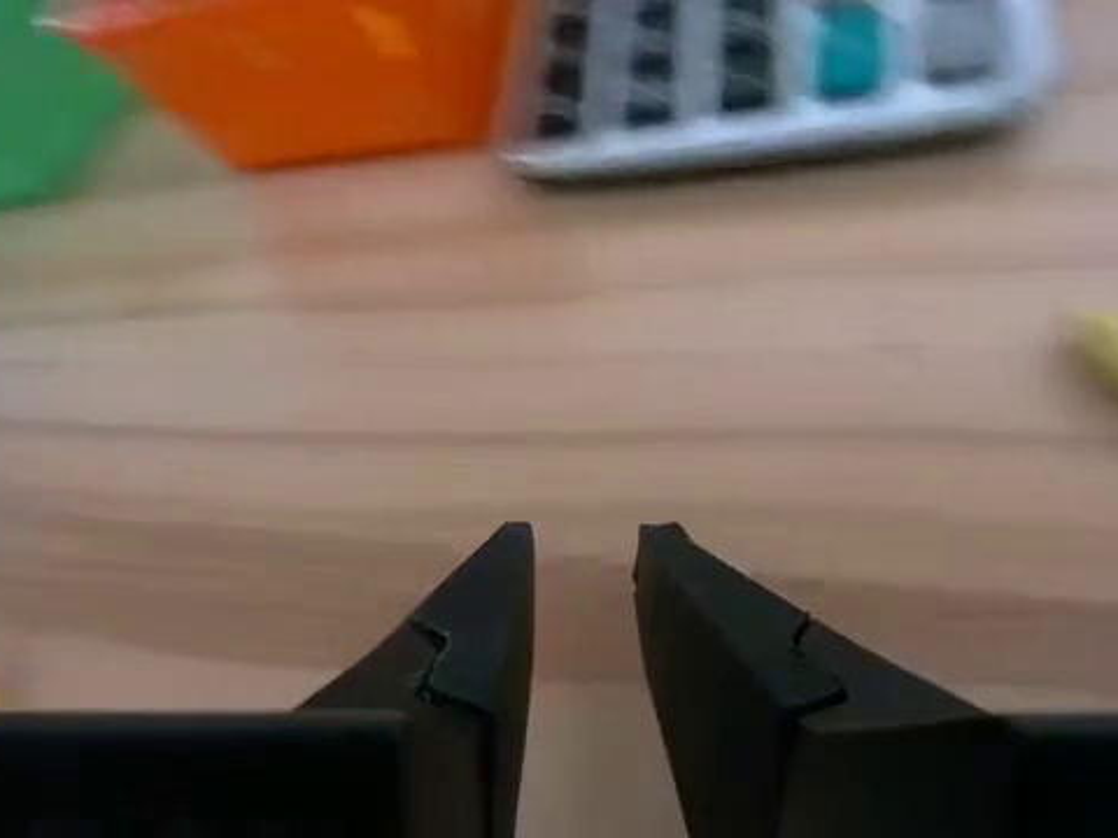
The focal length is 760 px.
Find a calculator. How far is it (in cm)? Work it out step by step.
Position in the image: (669, 84)
Edge pixels: (511, 89), (1049, 89)
Size in pixels = 1049 - 511 = 538 px
Real size ≈ 11.8 cm
Depth = focal length × real size / size in pixels = 760 × 11.8 / 538 = 16.7 cm
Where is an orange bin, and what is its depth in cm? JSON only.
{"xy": [301, 80], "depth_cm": 19.6}
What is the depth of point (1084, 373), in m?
0.126
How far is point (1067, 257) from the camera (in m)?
0.139
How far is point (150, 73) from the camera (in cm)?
20.2
